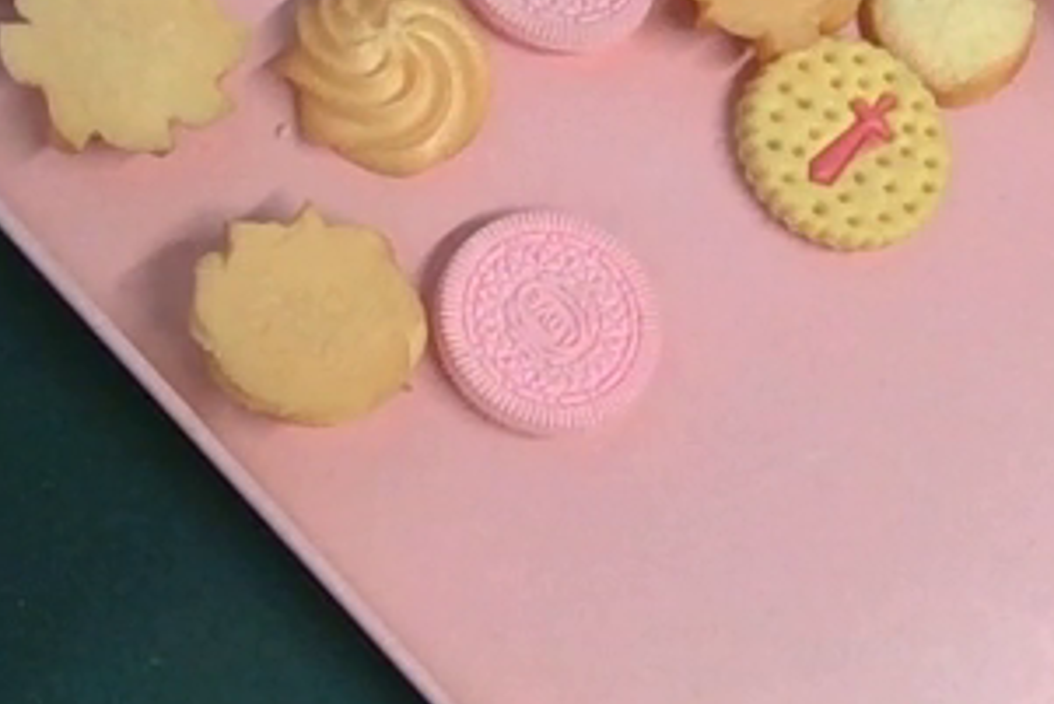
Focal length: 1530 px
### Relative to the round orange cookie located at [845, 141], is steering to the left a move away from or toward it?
away from

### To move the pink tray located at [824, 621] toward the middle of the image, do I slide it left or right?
left

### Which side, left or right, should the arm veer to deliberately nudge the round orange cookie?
right

